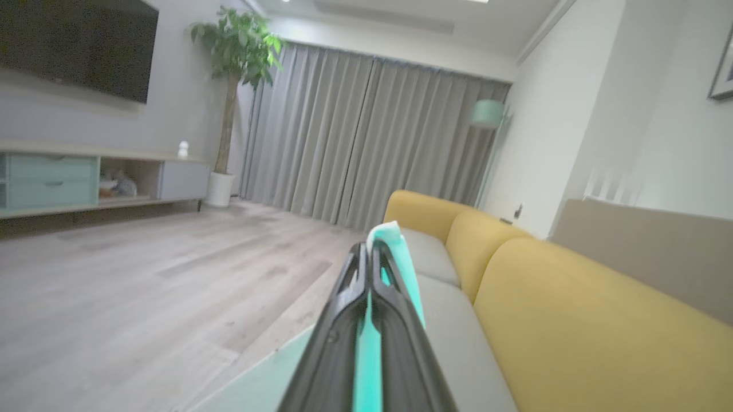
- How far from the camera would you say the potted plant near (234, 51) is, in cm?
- Approximately 264.6 centimetres.
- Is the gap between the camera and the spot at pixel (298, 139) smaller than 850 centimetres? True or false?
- true
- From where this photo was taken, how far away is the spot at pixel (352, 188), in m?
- About 3.503 metres.
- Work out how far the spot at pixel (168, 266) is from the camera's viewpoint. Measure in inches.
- The depth is 61.6 inches.
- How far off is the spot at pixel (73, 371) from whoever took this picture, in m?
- Maybe 0.820 metres.
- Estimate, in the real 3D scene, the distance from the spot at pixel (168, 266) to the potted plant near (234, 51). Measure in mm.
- The distance is about 2197 millimetres.
